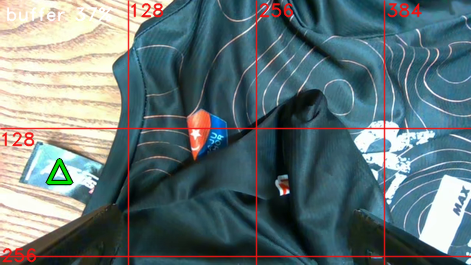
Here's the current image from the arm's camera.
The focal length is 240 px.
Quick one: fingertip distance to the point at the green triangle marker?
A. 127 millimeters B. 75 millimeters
A
